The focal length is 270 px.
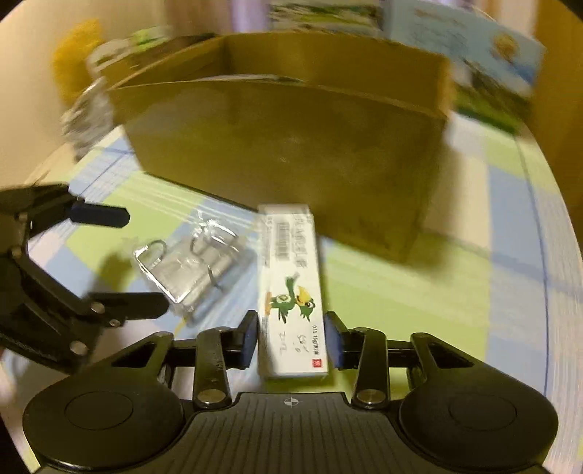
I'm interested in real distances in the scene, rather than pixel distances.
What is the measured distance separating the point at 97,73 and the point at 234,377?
5.081 ft

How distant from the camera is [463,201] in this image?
24.7 centimetres

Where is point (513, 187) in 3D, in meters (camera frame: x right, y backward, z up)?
(0.290, -0.259, 0.083)

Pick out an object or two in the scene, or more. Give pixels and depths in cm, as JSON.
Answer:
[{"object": "white medicine box", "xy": [291, 288], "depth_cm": 15.1}]

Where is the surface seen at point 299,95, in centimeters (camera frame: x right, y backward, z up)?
(0.5, -13.7, 8.8)

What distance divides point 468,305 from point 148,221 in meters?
0.311

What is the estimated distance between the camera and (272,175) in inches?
7.91

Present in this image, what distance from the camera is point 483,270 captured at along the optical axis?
19.7 cm

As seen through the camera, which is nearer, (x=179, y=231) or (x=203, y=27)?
(x=179, y=231)

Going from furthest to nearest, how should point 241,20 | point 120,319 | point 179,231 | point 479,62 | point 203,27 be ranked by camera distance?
point 203,27 > point 241,20 > point 479,62 > point 179,231 > point 120,319

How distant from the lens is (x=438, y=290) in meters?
0.192

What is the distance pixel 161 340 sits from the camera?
0.275ft

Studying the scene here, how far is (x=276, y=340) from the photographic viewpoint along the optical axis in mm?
135

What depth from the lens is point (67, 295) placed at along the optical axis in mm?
98

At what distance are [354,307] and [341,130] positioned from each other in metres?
0.120

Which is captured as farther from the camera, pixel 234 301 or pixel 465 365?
pixel 234 301

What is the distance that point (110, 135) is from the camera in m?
0.413

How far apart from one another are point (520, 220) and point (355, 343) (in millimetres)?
279
